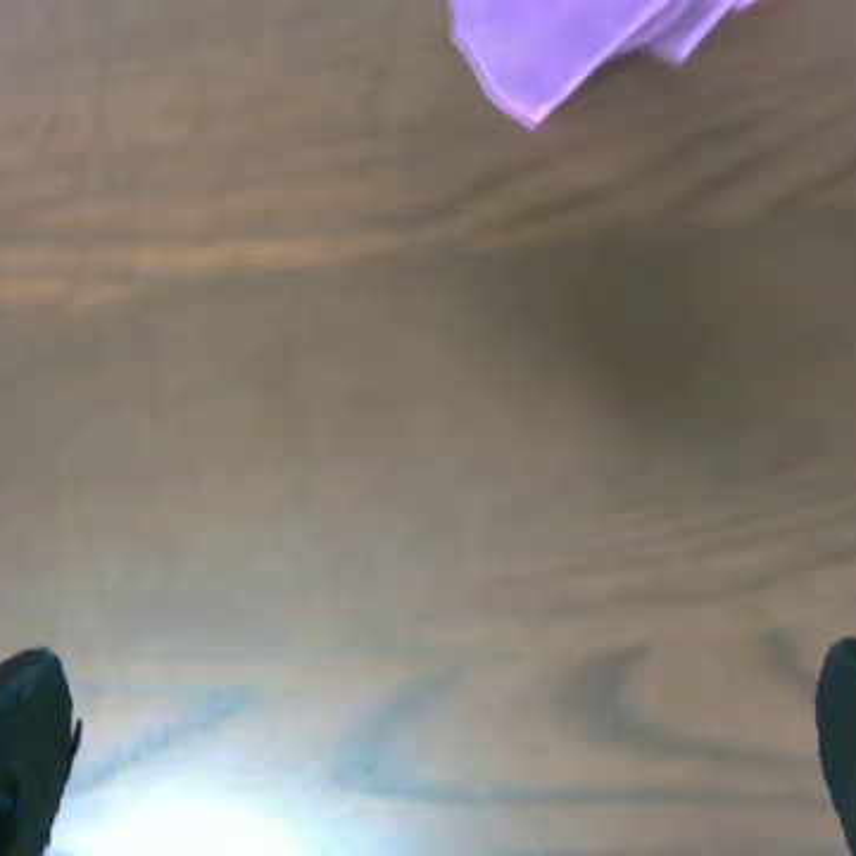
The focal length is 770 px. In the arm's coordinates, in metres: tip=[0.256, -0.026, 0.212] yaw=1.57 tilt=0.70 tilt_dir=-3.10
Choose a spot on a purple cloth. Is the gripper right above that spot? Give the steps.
Purple cloth: at (538, 43)
Going straight down, the gripper lands at: (451, 658)
Gap right in the picture ≈ 0.043 m
Gap up in the picture ≈ 0.274 m
Picture right, in the arm's axes = (cos(yaw), sin(yaw)) = (cos(1.57), sin(1.57)) = (0.001, 1.000)
Picture up, in the arm's axes = (-sin(yaw), cos(yaw)) = (-1.000, 0.001)
Move = gap right × picture right + gap up × picture up = 0.043 × (0.001, 1.000) + 0.274 × (-1.000, 0.001) = (-0.274, 0.043) m
Target = tip + move = (0.256, -0.026) + (-0.274, 0.043) = (-0.018, 0.017) m
Length of the move = √((-0.274)² + 0.043²) = 0.277 m
Lined up (within 0.02 m)? 0.277 ≥ 0.02, so no
